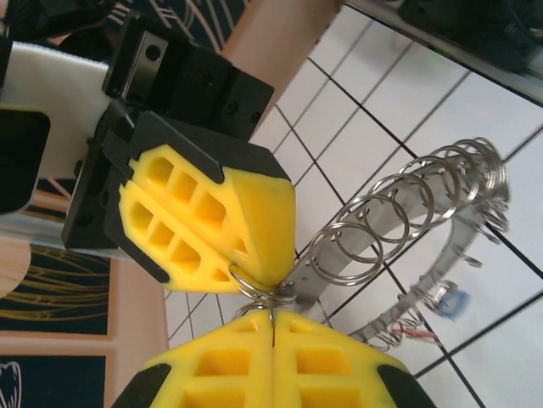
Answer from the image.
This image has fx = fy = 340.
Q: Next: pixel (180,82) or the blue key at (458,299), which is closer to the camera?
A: Pixel (180,82) sits closer.
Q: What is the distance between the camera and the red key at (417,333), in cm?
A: Its depth is about 31 centimeters.
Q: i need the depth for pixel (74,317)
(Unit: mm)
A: Maybe 673 millimeters.
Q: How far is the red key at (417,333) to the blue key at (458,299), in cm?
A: Straight line: 5 centimeters.
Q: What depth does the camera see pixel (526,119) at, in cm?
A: Around 29 centimeters.
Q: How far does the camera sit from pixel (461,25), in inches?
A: 14 inches or so.
